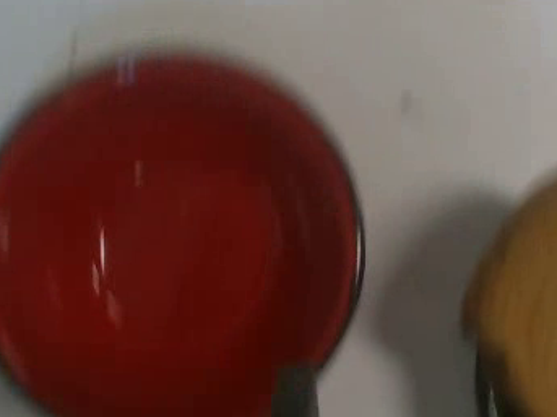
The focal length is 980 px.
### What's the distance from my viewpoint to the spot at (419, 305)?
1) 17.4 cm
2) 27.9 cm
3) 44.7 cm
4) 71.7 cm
3

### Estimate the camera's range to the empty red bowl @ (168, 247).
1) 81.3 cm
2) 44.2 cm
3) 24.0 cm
2

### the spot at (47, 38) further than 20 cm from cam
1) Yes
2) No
1

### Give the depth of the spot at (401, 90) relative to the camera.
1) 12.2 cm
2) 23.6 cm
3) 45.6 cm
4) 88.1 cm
3

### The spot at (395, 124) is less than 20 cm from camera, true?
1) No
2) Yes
1

